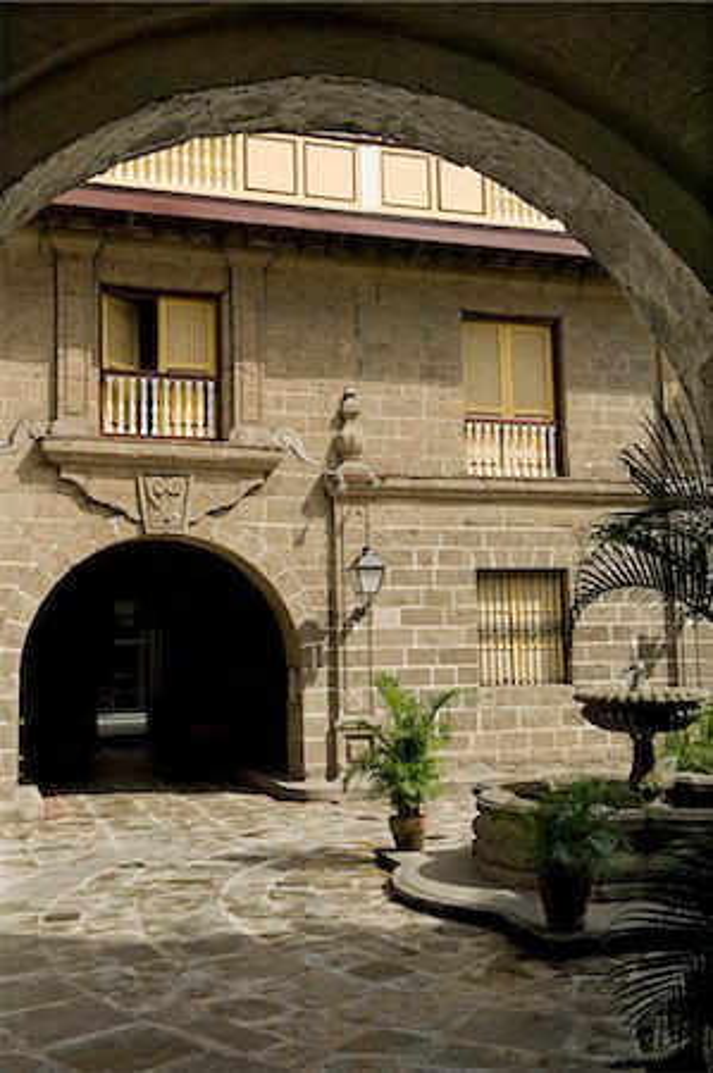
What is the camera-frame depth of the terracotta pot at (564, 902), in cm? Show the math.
Opposite edges: (564, 872), (564, 933)
True size parallel to the image plane: about 32.6 cm
Apparent size = 933 - 872 = 61 px
Focal length: about 1040 px
Distance from the camera = focal length * true size / apparent size = 1040 * 32.6 / 61 = 555.8 cm
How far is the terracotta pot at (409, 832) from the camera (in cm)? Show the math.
Opposite edges: (407, 815), (407, 851)
True size parallel to the image plane: about 28.1 cm
Apparent size = 851 - 815 = 36 px
Distance from the camera = focal length * true size / apparent size = 1040 * 28.1 / 36 = 811.8 cm
